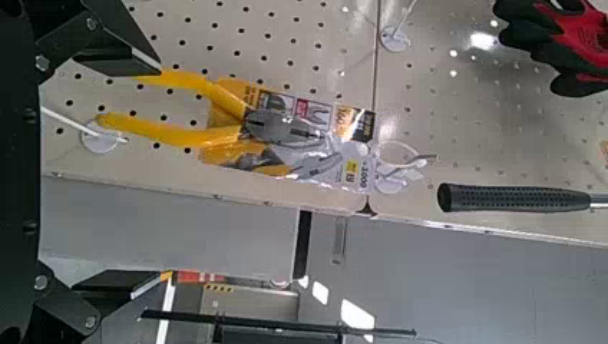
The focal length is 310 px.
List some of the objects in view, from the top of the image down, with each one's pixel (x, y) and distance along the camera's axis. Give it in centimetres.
red and black glove: [572, 39], 30.4 cm
metal pegboard hook: [395, 39], 37.0 cm
metal pegboard hook: [98, 139], 28.7 cm
metal pegboard hook: [390, 178], 32.6 cm
black handled tool: [450, 197], 25.2 cm

